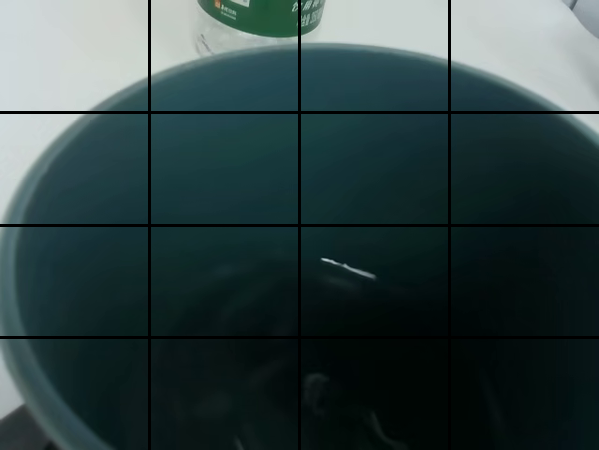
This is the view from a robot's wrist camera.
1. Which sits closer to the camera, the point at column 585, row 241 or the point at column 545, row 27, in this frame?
Should be the point at column 585, row 241.
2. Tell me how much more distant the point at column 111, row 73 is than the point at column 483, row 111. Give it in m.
My estimate is 0.161 metres.
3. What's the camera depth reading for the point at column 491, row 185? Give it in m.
I'd estimate 0.124 metres.
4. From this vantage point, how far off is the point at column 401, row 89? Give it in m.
Looks like 0.119 metres.
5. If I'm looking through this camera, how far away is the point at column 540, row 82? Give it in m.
Maybe 0.345 metres.
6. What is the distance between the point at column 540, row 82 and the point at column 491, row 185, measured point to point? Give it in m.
~0.255 metres
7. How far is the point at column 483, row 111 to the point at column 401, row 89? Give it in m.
Straight line: 0.017 metres.
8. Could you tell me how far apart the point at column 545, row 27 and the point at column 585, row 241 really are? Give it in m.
0.353 metres
